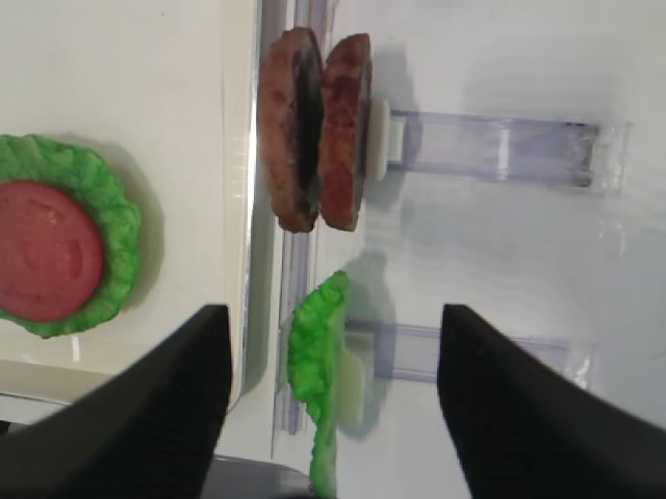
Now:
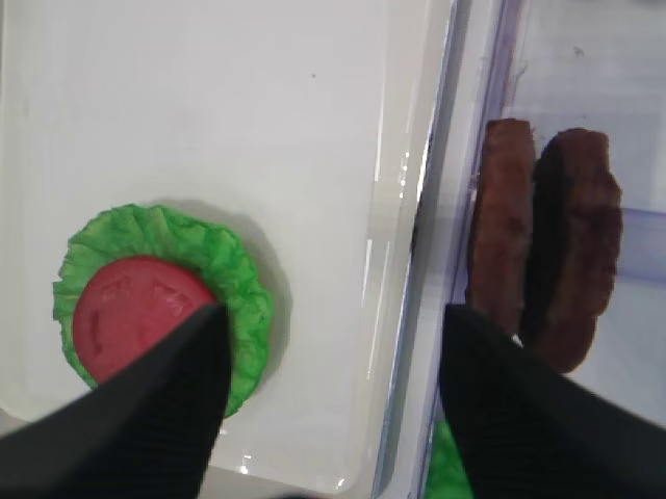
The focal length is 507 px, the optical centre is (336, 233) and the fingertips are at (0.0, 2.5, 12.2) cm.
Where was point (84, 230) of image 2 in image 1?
out of view
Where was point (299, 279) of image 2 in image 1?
[168, 197]
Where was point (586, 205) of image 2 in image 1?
[330, 76]
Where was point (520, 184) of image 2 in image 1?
[284, 67]
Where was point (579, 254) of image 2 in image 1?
[328, 115]
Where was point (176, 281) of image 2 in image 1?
[51, 199]
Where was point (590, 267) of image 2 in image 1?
[335, 125]
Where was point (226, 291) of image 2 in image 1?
[97, 208]
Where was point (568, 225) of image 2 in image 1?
[320, 95]
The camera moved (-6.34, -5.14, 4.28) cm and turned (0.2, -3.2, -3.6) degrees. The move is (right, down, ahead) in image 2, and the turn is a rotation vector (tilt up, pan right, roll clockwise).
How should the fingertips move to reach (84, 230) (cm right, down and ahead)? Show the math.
Same point in image 1: out of view, so can't triangulate
Depth: about 26.4 cm
Right of the camera = (x - centre x) * depth / focal length = (84 - 336) * 26.4 / 507 = -13.1 cm
Down from the camera = (y - centre y) * depth / focal length = (230 - 233) * 26.4 / 507 = -0.2 cm
From the fingertips = (right, down, depth) - fingertips = (-13.1, -0.2, 26.4) - (0.0, 2.5, 12.2) = (-13.1, -2.7, 14.2) cm
Would closing now pinch that exact spot? no
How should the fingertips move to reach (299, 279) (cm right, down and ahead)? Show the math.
Same point in image 1: (168, 197)
Lens distortion: small
Without the rotation = (168, 197) rotated by (-0.2, 3.2, 3.6) degrees = (201, 190)
Parallax in x = 201 - 299 = -98 px
Pixels from centre = 201 - 336 = -135 px
Depth = (focal length * move right - pixels from centre * move ahead) / parallax = (507 * (-6.34) - (-135) * 4.28) / (-98) = (-3214.38 - (-577.8)) / (-98) = -2636.58 / (-98) = 26.9 cm
Right of the camera = (x - centre x) * depth / focal length = (299 - 336) * 26.9 / 507 = -2.0 cm
Down from the camera = (y - centre y) * depth / focal length = (279 - 233) * 26.9 / 507 = 2.4 cm
From the fingertips = (right, down, depth) - fingertips = (-2.0, 2.4, 26.9) - (0.0, 2.5, 12.2) = (-2.0, -0.1, 14.7) cm
Would closing now pinch that exact spot? no
